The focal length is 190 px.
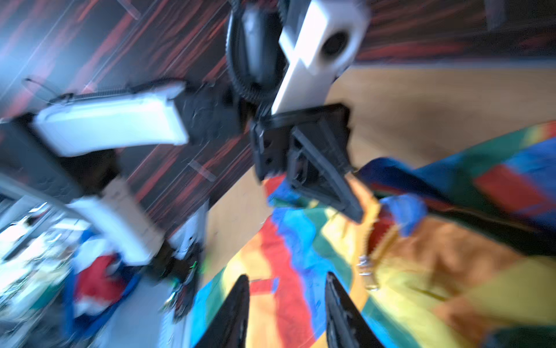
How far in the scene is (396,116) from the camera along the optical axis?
38.8 centimetres

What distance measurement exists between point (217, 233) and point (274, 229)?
266mm

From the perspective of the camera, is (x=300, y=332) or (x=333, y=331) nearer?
(x=333, y=331)

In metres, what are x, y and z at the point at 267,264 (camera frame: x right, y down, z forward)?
(-0.023, 0.165, 0.375)

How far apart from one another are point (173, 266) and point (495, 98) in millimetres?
710

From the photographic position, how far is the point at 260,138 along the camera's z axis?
153 millimetres

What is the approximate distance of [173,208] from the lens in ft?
2.66

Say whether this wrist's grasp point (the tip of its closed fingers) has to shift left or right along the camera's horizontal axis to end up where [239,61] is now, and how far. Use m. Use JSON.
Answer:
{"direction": "left", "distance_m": 0.039}

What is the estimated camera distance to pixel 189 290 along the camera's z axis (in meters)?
0.49

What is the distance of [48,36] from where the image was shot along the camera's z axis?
53.0 cm

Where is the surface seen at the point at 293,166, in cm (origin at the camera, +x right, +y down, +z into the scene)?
(1.3, -0.5, 17.1)

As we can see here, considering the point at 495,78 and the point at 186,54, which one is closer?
the point at 495,78

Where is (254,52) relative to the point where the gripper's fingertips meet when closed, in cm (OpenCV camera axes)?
(-2.4, -15.7, 8.9)

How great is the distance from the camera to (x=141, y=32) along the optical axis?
0.56 meters

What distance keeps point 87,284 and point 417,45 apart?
1.26 metres

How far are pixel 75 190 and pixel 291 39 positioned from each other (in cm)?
37.9

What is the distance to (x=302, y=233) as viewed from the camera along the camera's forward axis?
358 mm

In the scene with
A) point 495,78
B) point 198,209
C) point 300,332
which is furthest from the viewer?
point 198,209

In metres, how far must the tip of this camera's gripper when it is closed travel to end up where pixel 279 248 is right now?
0.29

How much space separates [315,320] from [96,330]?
97.0 centimetres

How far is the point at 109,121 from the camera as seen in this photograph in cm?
24.0

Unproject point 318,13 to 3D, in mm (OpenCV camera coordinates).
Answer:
(22, -85, 111)

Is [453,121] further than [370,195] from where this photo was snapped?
Yes

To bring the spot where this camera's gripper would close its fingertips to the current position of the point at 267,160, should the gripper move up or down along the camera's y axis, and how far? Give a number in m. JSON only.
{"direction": "up", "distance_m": 0.061}

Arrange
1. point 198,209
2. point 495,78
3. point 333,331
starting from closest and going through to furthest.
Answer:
point 333,331, point 495,78, point 198,209

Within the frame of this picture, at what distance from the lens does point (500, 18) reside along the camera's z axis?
0.29 metres

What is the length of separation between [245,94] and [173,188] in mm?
702
